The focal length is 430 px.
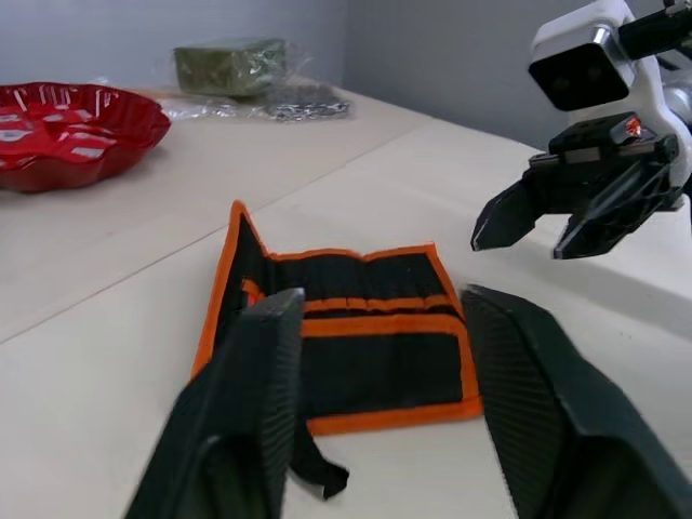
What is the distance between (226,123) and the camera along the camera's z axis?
630 millimetres

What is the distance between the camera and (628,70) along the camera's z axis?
0.692 feet

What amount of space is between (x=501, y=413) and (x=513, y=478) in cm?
1.1

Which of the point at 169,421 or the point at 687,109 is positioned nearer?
the point at 169,421

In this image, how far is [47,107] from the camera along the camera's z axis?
1.639 feet

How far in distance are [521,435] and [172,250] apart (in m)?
0.34

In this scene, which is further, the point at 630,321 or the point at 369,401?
the point at 630,321

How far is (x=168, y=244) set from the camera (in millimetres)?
364

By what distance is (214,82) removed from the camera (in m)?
0.62

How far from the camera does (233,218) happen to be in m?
0.31

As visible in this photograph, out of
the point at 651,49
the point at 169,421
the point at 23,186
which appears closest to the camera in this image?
the point at 169,421

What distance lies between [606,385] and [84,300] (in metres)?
0.33

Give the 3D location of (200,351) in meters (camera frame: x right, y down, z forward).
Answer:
(-0.082, 0.053, 0.243)

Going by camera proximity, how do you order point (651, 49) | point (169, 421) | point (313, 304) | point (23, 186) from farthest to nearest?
point (23, 186), point (313, 304), point (651, 49), point (169, 421)

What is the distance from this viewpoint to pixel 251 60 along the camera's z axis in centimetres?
61.4

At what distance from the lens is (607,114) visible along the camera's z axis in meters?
0.23

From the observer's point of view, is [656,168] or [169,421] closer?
[169,421]

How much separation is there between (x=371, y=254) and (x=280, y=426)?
0.30m

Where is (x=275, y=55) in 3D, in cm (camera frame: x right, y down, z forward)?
(-11.2, -32.5, 67.9)

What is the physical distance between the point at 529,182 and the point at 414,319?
113 millimetres

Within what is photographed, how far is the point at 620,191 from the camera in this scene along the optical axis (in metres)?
0.20

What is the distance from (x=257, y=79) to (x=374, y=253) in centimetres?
40.0

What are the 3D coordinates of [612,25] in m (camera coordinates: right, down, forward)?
(0.129, -0.113, 0.203)
